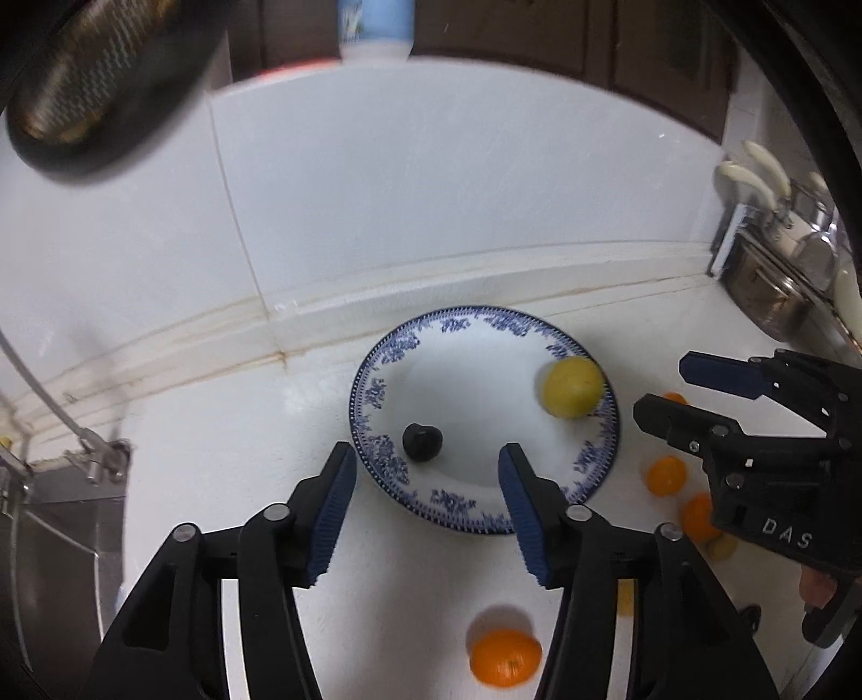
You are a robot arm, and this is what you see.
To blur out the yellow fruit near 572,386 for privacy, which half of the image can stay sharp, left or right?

left

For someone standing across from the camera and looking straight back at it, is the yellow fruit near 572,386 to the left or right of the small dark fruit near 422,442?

left

